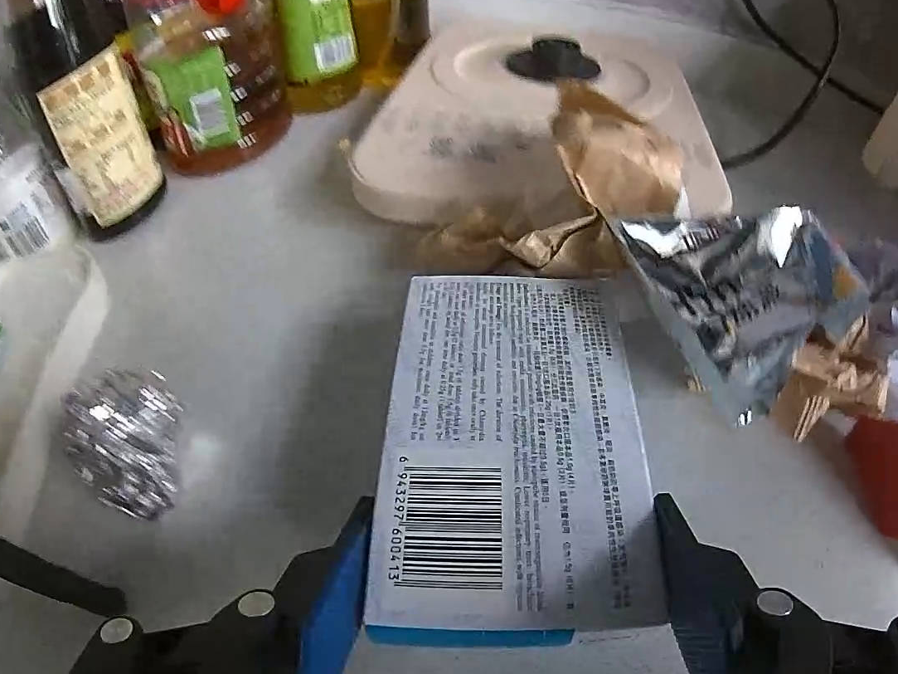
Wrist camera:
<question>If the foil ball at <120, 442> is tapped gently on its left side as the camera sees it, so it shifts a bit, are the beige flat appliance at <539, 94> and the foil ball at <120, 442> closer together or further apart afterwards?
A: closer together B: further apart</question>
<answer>A</answer>
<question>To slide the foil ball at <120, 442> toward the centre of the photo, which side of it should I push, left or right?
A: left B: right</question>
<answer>A</answer>
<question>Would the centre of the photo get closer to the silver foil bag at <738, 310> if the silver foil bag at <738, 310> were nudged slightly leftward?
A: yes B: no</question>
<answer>A</answer>
